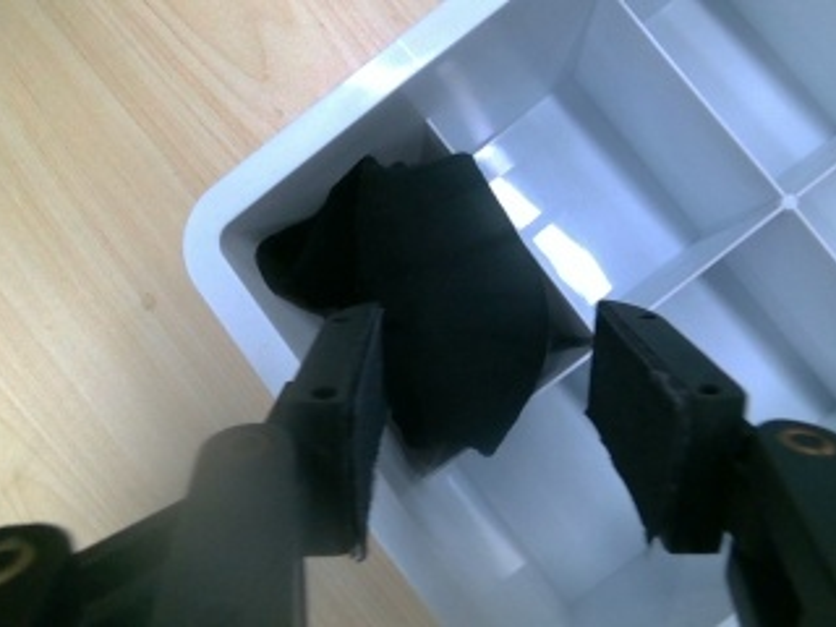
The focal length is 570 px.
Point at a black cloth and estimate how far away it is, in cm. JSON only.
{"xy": [408, 244], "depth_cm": 14.3}
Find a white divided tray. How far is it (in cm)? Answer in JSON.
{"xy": [732, 150], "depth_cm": 14.7}
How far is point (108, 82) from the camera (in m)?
0.213
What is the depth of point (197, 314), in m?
0.209
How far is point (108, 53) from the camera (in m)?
0.213
